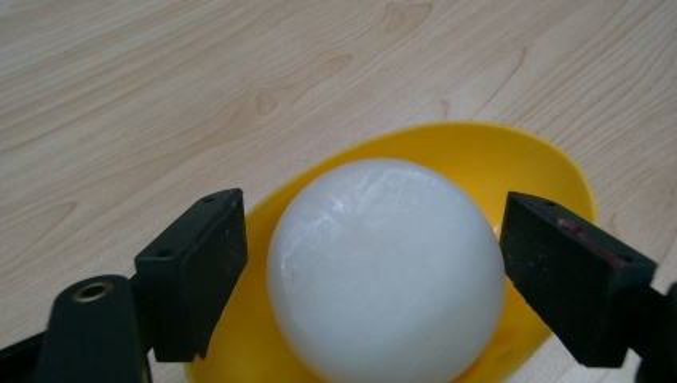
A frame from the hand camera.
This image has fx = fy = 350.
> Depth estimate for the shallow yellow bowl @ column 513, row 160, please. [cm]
9.9
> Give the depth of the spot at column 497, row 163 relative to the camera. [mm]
101
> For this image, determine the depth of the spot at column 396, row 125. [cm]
18.2
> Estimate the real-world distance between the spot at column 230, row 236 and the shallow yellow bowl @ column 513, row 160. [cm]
8.0
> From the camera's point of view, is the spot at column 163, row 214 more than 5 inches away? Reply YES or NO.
YES
